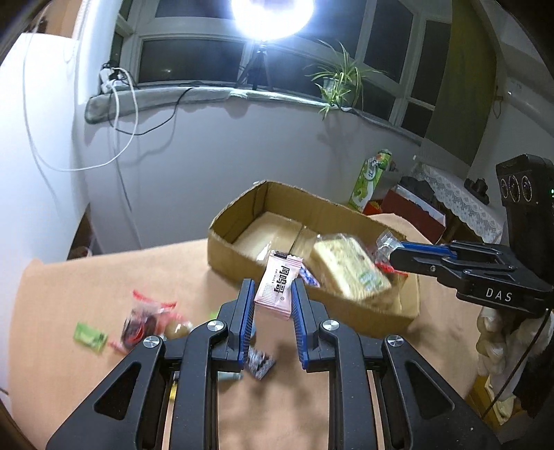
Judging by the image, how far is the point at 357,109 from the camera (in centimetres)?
68.9

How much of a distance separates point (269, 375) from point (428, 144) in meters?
1.342

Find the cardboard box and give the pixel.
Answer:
(260,266)

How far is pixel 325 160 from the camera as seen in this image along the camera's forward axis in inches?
31.41

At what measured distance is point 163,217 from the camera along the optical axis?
65.7 cm

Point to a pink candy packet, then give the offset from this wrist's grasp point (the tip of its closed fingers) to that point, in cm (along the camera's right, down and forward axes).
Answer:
(278, 284), offset (0.3, -0.4, -1.3)

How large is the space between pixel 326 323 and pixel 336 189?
3.032ft

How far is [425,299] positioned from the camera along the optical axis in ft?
0.906

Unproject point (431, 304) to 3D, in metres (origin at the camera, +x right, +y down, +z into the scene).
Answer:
(0.267, 0.125, 0.268)

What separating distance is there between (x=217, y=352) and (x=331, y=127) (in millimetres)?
803

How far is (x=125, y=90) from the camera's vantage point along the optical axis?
377mm

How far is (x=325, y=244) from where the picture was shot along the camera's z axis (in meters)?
0.275

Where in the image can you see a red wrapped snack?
(142, 318)

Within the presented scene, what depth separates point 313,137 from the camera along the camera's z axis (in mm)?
707

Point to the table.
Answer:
[87, 277]

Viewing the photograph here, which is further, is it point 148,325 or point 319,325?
point 148,325

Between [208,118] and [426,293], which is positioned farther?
[208,118]

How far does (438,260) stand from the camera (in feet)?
0.392

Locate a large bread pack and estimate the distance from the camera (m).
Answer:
[350,267], 0.245 m

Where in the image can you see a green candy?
(89, 336)

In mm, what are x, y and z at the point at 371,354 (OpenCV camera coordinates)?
(35, 45, 61)

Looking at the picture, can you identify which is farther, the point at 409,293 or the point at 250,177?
the point at 250,177

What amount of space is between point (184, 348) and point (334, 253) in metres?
0.226
